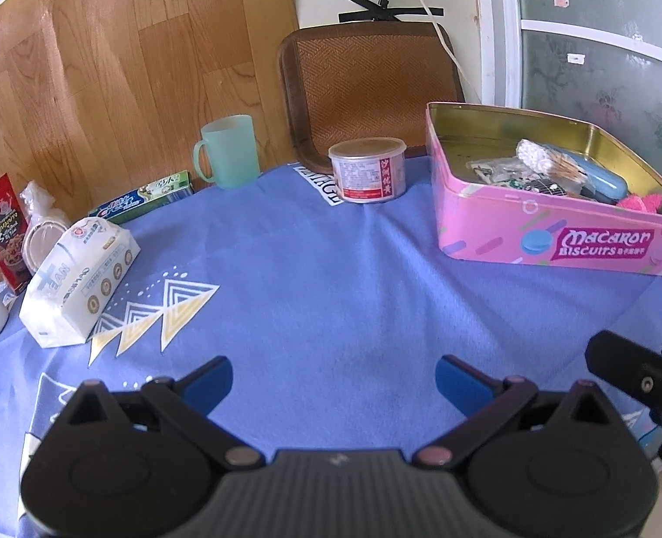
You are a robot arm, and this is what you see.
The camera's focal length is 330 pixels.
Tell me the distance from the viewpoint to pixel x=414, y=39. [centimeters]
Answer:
roughly 48.3 centimeters
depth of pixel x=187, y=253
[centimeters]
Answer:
roughly 32.5 centimeters
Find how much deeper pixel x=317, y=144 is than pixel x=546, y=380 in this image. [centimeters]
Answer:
roughly 37.5 centimeters
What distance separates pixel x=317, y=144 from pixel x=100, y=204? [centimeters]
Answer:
roughly 41.8 centimeters
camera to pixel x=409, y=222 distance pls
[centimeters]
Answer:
roughly 30.2 centimeters
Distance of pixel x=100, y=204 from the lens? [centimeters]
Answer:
roughly 48.2 centimeters
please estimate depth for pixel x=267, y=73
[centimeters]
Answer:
roughly 47.6 centimeters
